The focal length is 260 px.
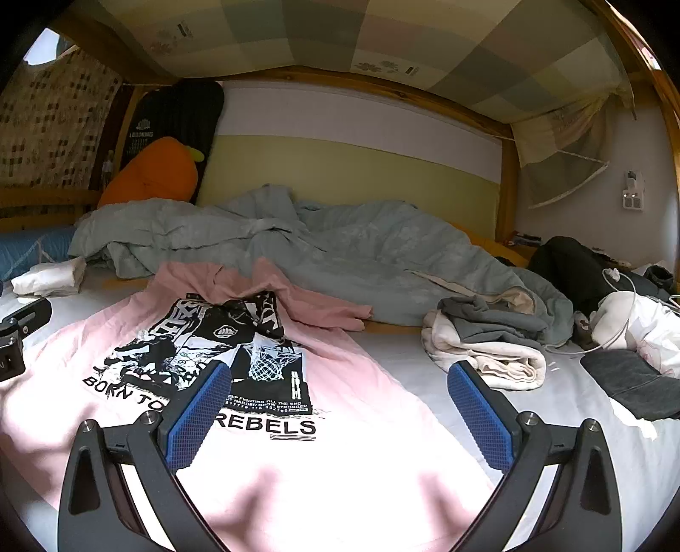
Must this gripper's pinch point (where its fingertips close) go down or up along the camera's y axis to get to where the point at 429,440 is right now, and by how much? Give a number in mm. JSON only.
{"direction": "down", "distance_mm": 96}

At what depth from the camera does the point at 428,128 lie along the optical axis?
1022 mm

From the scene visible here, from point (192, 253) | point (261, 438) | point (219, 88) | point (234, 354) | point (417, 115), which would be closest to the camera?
point (261, 438)

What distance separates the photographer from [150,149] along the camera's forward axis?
0.760 meters

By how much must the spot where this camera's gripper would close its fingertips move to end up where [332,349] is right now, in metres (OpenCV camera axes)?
(-0.010, 0.041, 0.190)

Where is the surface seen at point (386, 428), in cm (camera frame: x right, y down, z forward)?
(4.2, 12.6, 20.5)

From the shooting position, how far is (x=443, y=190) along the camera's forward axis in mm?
1095

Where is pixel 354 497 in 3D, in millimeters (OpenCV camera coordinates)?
(10, 138, 131)

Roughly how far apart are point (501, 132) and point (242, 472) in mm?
1551

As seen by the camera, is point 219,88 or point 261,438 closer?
point 261,438

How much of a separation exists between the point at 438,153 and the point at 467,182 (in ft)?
0.672

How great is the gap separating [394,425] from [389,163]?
42.52 inches

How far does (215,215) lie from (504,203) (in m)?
1.292

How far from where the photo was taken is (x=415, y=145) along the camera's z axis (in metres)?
1.037

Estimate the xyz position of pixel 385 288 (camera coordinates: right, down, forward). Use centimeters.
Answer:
(9.3, 0.5, 52.3)

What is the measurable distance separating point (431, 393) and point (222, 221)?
25.59 inches

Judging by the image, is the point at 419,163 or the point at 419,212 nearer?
the point at 419,212

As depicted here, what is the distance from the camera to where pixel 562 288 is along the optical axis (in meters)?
0.548

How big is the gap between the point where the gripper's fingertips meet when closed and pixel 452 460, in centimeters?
14.4

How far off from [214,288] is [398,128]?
3.420 ft

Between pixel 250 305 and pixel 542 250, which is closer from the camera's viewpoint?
pixel 250 305

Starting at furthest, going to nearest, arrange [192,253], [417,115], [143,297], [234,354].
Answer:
1. [417,115]
2. [192,253]
3. [143,297]
4. [234,354]

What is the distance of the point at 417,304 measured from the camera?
508 millimetres

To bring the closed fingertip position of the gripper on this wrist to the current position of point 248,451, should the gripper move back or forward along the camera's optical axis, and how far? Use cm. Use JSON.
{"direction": "forward", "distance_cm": 2.8}

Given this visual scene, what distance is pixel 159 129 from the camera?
0.814 metres

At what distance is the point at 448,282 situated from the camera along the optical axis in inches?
23.46

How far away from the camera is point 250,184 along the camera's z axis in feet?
3.265
